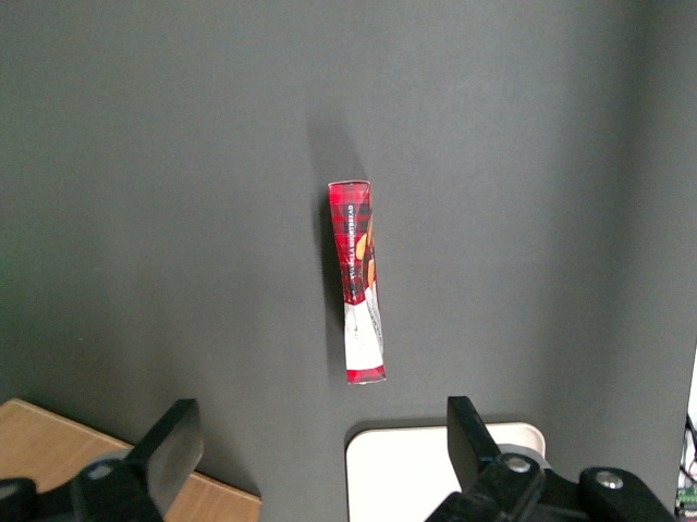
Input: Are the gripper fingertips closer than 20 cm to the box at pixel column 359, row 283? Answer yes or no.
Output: no
